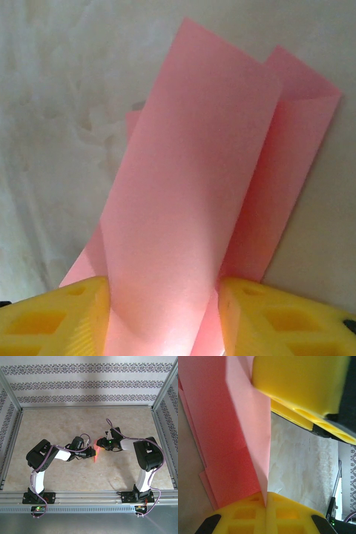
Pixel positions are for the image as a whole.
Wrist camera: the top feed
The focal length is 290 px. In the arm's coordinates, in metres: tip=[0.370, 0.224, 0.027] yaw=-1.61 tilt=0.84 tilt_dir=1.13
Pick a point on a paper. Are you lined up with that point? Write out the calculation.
Paper: at (186, 185)
Where the gripper would land if lowered straight down: (166, 291)
Gap right in the image ≈ 0.003 m
Gap up in the image ≈ 0.034 m
Image right, in the arm's axes = (cos(yaw), sin(yaw)) = (cos(-1.61), sin(-1.61)) = (-0.039, -0.999)
Image up, in the arm's axes = (-sin(yaw), cos(yaw)) = (0.999, -0.039)
Move = gap right · image right + gap up · image up = 0.003 · (-0.039, -0.999) + 0.034 · (0.999, -0.039) = (0.034, -0.004) m
New position = tip + move = (0.370, 0.224) + (0.034, -0.004) = (0.404, 0.220) m
Distance to move = √(0.034² + (-0.004)²) = 0.034 m
Lined up (within 0.02 m)? 0.034 ≥ 0.02, so no
